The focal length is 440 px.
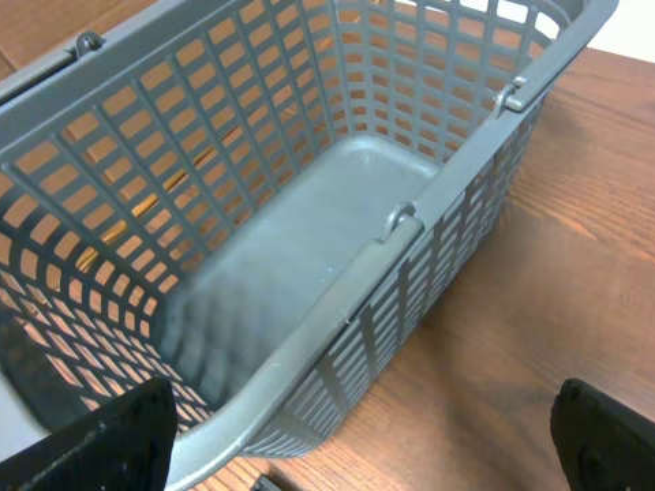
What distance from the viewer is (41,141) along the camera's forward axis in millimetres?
333

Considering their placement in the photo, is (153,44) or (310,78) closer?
(153,44)

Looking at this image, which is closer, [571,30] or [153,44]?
[571,30]

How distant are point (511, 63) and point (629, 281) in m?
0.26

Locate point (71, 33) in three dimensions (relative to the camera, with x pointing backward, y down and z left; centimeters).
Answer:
(-46.7, -21.6, 25.9)

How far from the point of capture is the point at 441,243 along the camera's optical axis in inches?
11.58

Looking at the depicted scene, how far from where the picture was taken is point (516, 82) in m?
0.23

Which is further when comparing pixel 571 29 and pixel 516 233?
pixel 516 233

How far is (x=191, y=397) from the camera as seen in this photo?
0.42m

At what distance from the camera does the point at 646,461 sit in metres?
0.06

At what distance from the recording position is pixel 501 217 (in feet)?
1.67

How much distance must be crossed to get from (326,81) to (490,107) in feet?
0.64

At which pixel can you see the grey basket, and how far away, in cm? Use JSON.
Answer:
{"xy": [329, 205], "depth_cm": 53.4}

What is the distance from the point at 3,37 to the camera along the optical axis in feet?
1.41

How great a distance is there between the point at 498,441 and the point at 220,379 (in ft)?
0.88

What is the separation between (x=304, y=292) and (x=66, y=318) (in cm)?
21.6

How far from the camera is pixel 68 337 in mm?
306

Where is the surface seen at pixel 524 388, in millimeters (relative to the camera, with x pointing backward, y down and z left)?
(-401, 134, -185)
